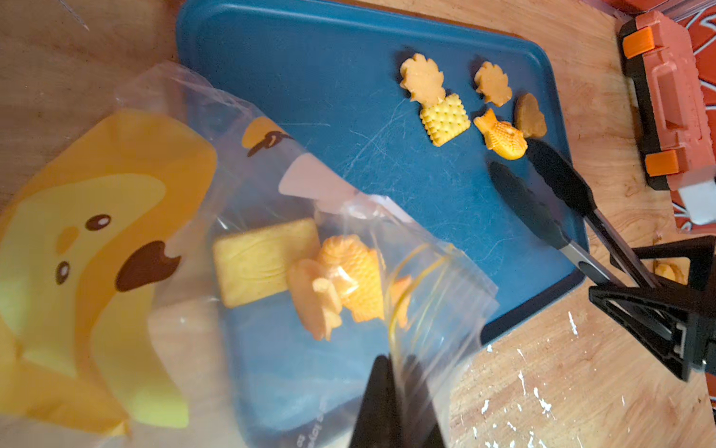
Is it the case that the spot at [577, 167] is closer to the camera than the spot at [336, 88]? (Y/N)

N

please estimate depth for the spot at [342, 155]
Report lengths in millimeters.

230 mm

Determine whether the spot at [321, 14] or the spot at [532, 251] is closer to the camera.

The spot at [321, 14]

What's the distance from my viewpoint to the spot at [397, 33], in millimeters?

260 mm

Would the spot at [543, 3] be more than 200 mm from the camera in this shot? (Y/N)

Y

